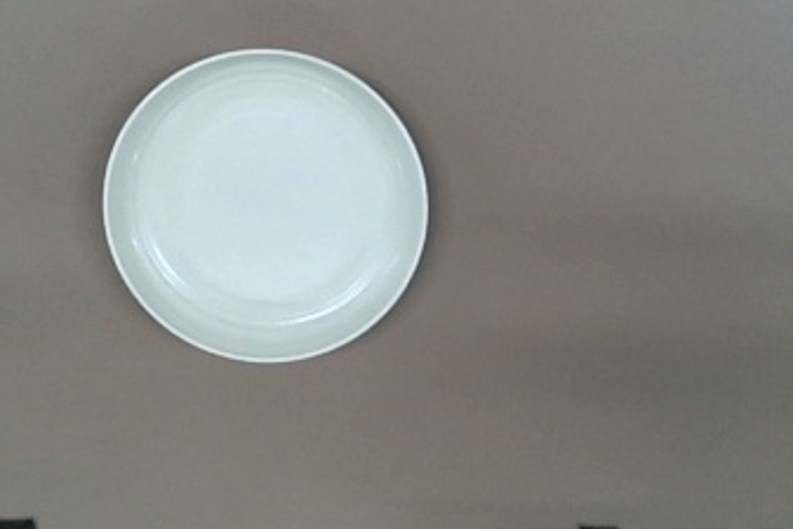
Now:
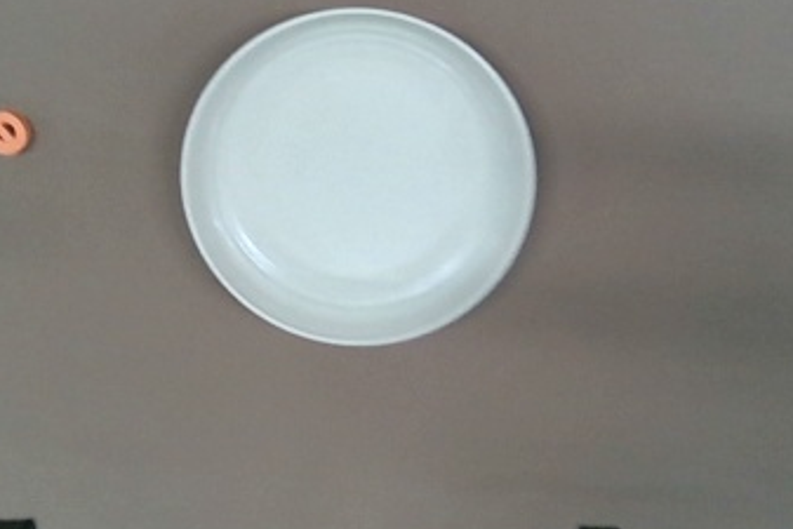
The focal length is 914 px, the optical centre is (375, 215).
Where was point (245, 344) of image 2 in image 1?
[169, 368]
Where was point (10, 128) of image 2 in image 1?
out of view
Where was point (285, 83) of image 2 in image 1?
[199, 120]
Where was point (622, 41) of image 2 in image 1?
[503, 75]
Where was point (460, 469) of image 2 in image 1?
[376, 483]
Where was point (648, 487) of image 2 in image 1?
[554, 495]
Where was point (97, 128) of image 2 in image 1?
[26, 165]
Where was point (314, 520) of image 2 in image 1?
out of view
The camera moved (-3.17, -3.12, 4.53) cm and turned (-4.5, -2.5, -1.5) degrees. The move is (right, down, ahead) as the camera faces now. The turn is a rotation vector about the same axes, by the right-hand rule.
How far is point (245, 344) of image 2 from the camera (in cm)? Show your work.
Match in image 1: (169, 368)
Lens distortion: small
Corrected for the turn = (169, 368) rotated by (4.5, 2.5, 1.5) degrees = (209, 289)
Disparity in y = 289 − 344 = -55 px
Pixels from centre = 289 − 215 = 74 px
Depth = (focal length × move down − pixels from centre × move ahead) ÷ disparity = (914 × (-3.12) − 74 × 4.53) ÷ (-55) = (-2851.68 − 335.22) ÷ (-55) = -3186.9 ÷ (-55) = 57.9 cm
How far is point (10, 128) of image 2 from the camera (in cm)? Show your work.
Match in image 1: out of view, so can't triangulate
Depth by eye ≈ 53.1 cm
